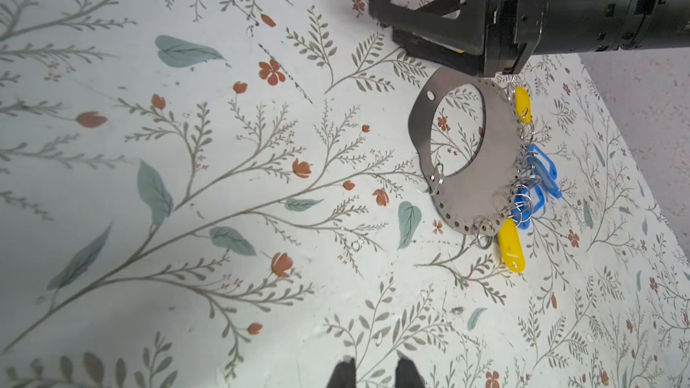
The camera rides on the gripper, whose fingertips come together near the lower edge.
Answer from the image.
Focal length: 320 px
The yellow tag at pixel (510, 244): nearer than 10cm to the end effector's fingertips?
No
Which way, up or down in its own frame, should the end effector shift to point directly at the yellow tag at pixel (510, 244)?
Down
